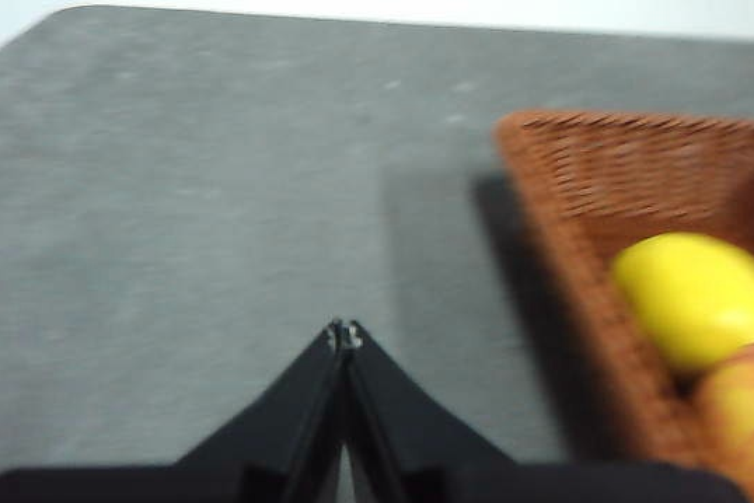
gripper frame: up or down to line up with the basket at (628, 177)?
down
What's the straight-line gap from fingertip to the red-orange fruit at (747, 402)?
144 mm
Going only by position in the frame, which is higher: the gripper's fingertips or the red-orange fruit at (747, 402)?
the gripper's fingertips
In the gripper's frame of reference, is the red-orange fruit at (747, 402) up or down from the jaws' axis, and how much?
52 mm down
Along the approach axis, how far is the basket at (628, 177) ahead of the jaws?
261 mm
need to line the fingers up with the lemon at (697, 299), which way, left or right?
right
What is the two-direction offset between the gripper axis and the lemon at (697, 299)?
140 mm right and 49 mm down
